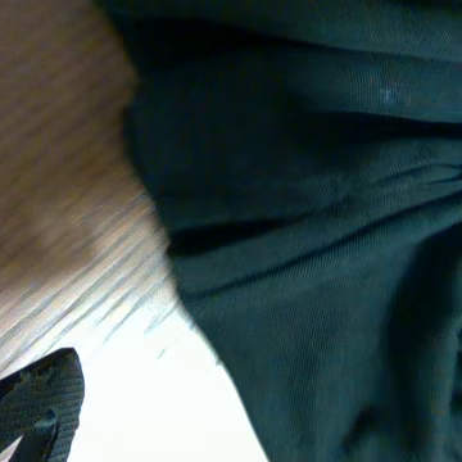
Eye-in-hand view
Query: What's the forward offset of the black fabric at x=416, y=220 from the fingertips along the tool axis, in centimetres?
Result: 7.9cm
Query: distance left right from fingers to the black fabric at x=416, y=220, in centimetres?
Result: 5.2cm right
